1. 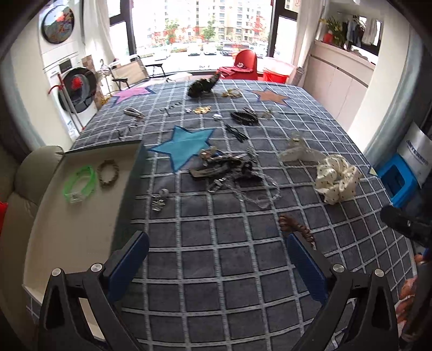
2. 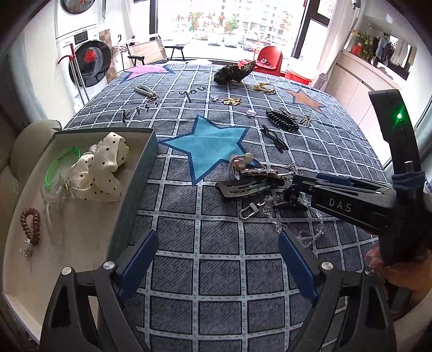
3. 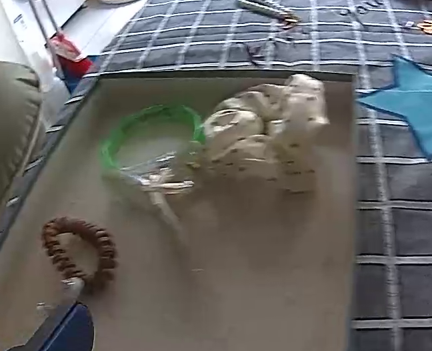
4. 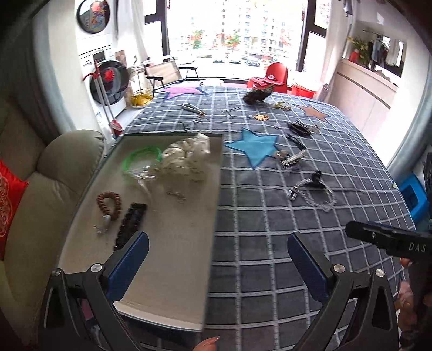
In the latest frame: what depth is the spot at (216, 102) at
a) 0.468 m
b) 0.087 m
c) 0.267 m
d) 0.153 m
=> a) 0.468 m
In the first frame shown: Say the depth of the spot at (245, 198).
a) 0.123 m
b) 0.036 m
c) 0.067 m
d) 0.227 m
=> d) 0.227 m
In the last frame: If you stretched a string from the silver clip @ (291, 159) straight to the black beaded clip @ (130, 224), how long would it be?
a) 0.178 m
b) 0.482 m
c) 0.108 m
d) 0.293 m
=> d) 0.293 m
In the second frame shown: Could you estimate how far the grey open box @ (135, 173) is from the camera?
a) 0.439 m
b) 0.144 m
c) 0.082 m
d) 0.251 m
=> b) 0.144 m
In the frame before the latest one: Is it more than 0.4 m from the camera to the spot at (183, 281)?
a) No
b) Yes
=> a) No
